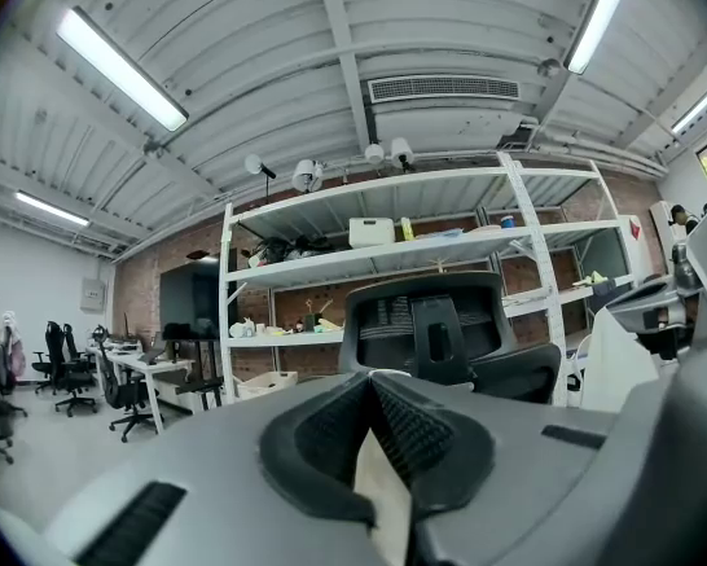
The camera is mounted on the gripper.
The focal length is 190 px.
Give a pixel on a chair, and its distance along the optical axis in feet.
Answer: (438, 338), 0.8 ft
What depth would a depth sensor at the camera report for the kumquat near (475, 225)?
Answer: Not found.
